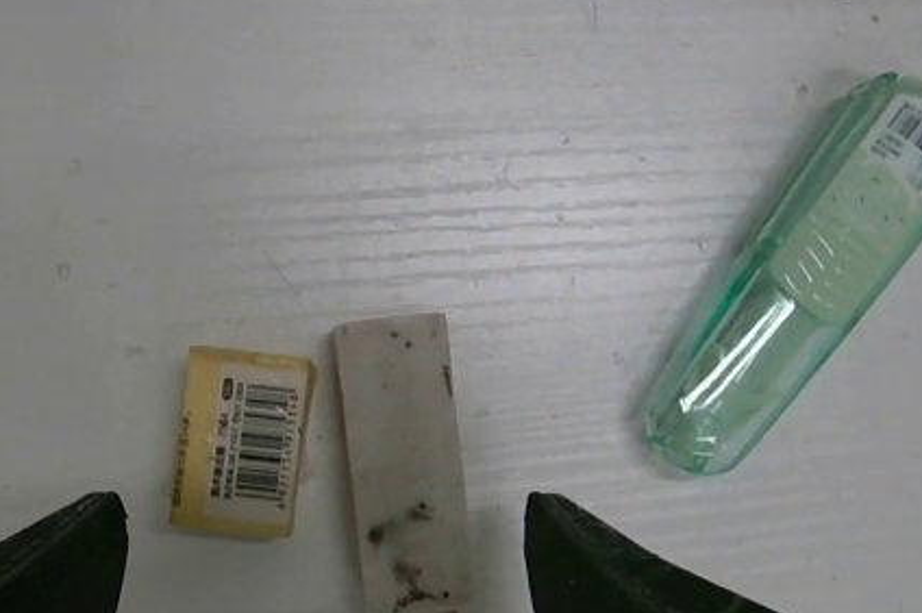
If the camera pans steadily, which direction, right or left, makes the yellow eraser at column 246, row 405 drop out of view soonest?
Right.
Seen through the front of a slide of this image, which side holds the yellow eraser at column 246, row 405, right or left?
Left.
